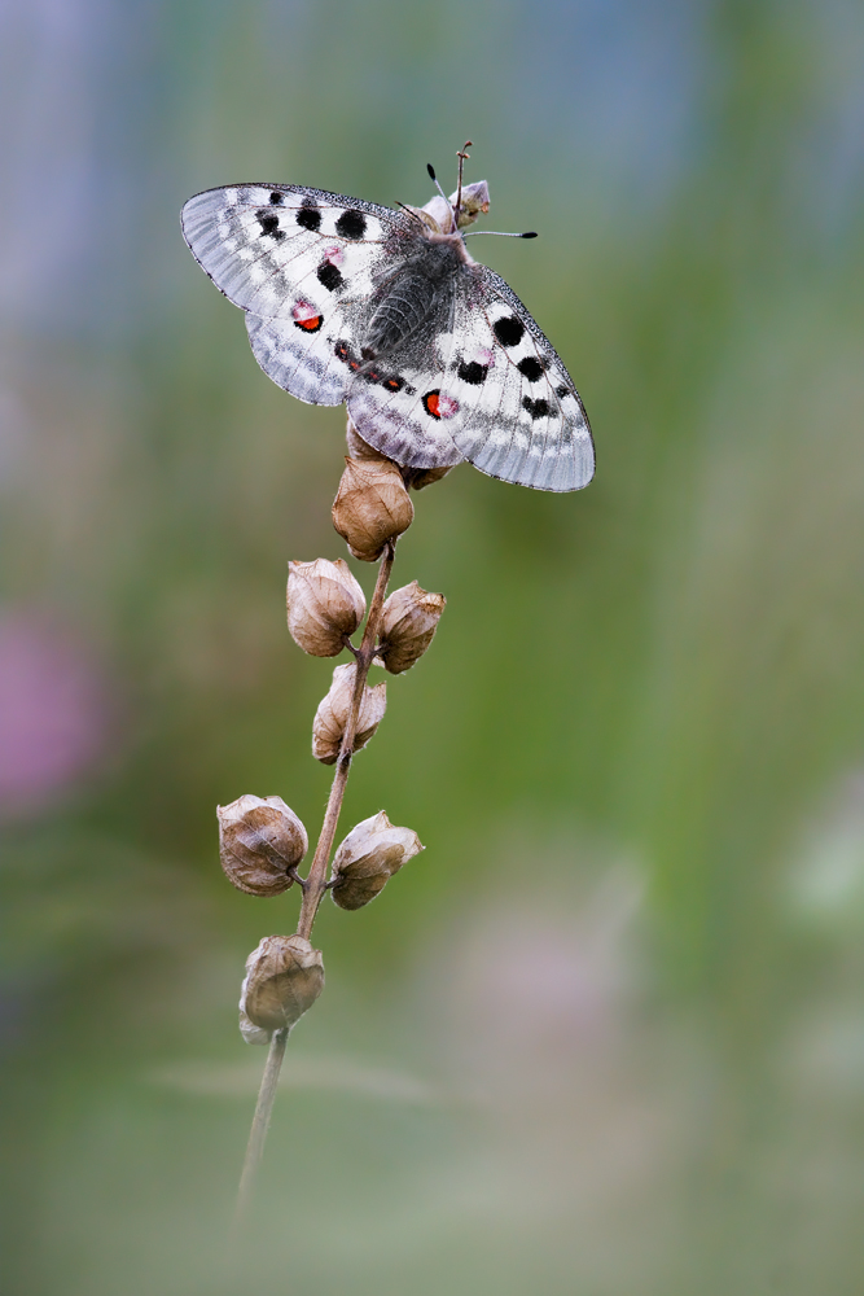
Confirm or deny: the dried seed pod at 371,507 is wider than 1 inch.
no
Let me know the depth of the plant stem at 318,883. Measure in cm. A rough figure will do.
Its depth is about 18 centimeters.
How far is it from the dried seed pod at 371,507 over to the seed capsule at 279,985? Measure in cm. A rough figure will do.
About 7 centimeters apart.
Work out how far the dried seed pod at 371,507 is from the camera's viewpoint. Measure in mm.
It's about 186 millimeters away.
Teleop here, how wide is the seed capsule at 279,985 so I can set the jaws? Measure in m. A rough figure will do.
Roughly 0.01 meters.
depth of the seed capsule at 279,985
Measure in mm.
Its depth is about 168 millimeters.
